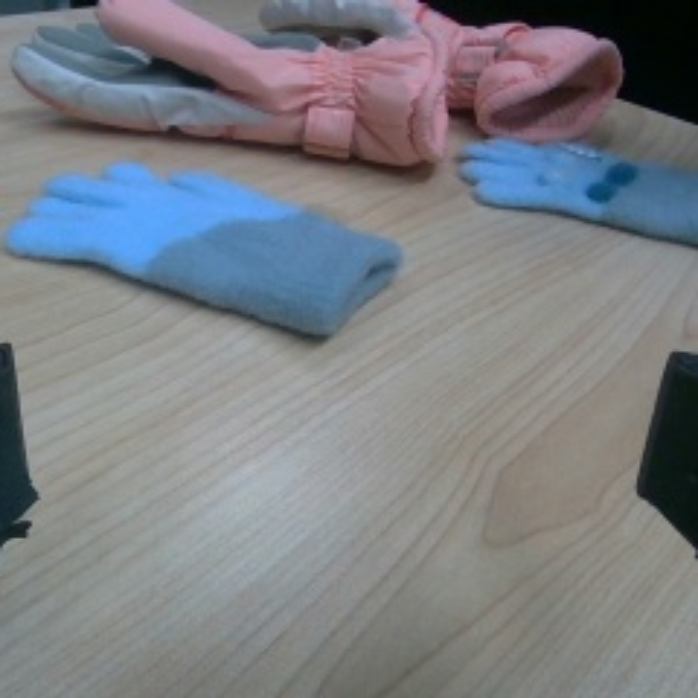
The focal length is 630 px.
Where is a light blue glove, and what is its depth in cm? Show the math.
Location: (184, 231)
Opposite edges: (45, 195), (382, 287)
Size in pixels = sqrt((382 - 45)^2 + (287 - 195)^2) = 349 px
True size ≈ 13.3 cm
Distance from the camera = focal length * true size / size in pixels = 630 * 13.3 / 349 = 24.0 cm
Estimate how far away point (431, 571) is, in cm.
14.0
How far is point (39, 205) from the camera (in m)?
0.240
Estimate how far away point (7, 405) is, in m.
0.078
